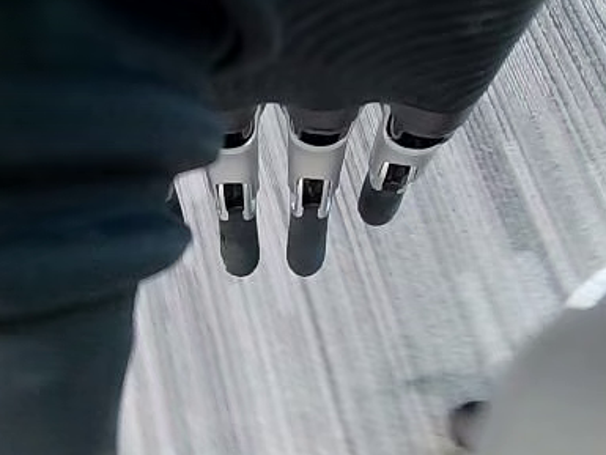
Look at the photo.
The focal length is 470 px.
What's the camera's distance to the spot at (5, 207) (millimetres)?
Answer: ~45 mm
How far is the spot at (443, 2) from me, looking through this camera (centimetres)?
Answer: ~6.6 cm
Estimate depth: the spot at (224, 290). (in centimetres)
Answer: ~61.8 cm
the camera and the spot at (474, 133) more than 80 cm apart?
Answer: No
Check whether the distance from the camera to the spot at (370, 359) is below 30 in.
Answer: Yes
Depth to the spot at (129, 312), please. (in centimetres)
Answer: ~6.1 cm
